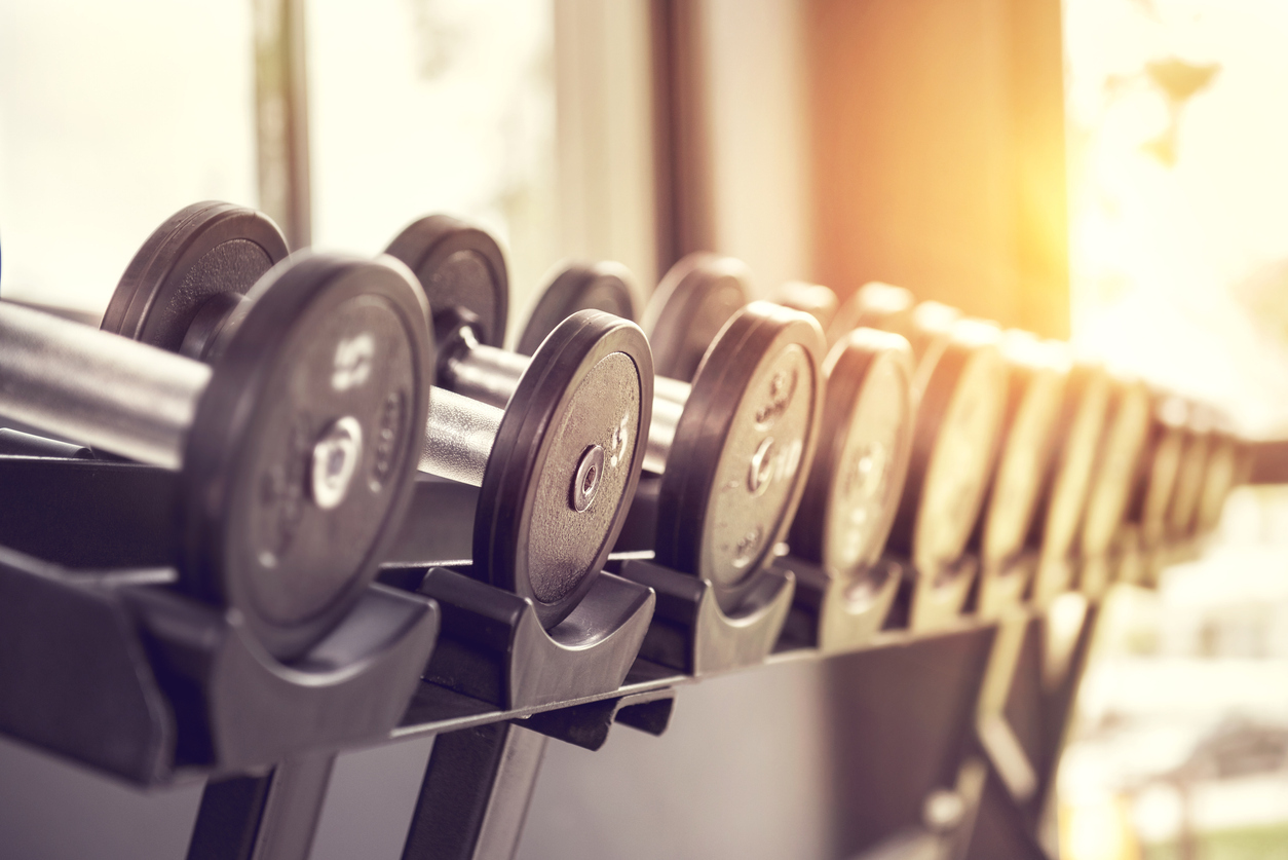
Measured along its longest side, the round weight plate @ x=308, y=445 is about 15.1 cm.
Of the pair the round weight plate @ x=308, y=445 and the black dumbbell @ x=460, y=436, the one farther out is the black dumbbell.
